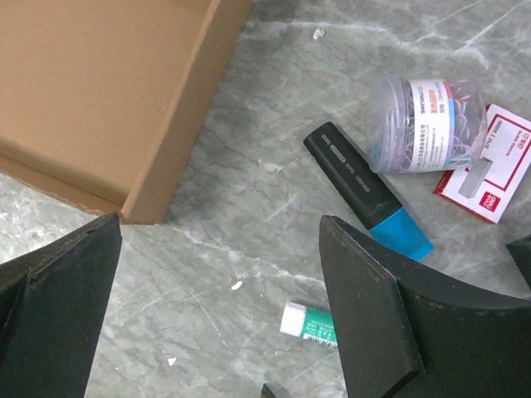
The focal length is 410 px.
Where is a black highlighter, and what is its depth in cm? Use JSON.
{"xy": [365, 188], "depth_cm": 25.9}
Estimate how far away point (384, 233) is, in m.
0.25
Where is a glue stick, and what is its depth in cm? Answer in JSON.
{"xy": [307, 322], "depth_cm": 24.8}
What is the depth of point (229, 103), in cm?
29.6
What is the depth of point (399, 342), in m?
0.08
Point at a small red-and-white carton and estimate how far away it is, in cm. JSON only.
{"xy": [492, 163], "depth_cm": 25.3}
